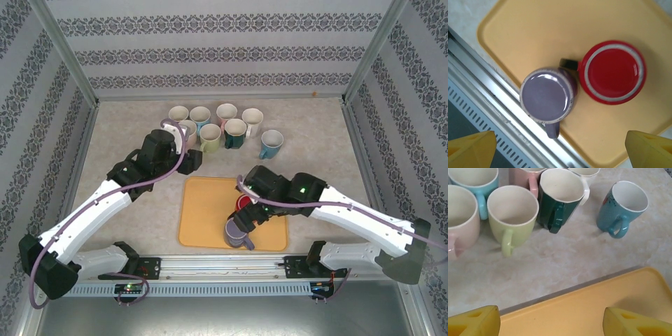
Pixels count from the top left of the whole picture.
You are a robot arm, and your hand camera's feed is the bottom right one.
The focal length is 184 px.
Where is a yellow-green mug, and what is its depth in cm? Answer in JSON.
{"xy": [512, 209], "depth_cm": 33.4}
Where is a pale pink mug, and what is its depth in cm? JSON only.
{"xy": [448, 212], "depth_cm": 31.1}
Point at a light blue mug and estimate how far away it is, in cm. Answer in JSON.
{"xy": [474, 172], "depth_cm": 34.1}
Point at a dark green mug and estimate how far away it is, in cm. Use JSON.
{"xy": [560, 191], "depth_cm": 36.4}
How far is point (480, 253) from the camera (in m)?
0.354
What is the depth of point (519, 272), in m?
0.354
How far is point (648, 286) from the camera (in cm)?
39.6
